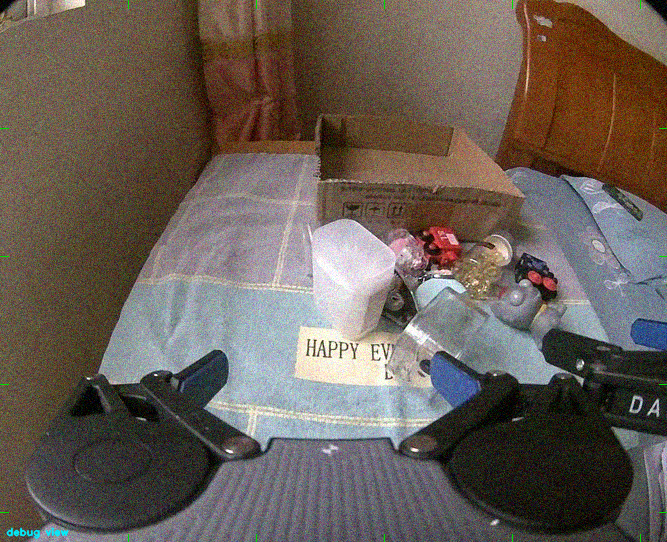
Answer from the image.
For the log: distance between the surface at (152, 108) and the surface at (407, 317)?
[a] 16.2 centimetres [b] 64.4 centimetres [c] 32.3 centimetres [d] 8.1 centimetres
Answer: b
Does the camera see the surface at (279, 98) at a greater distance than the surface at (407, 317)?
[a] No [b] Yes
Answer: b
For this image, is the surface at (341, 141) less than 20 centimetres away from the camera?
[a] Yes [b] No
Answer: b
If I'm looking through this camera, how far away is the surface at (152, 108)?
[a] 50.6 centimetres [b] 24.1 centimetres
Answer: a
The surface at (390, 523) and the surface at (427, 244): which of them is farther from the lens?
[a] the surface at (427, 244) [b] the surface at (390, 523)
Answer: a
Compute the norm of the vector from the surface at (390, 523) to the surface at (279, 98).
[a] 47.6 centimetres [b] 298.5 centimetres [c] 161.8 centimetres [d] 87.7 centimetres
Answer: d
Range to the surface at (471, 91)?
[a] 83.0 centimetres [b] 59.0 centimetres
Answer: a
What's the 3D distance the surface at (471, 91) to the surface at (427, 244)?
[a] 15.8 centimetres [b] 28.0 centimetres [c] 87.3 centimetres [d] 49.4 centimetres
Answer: c
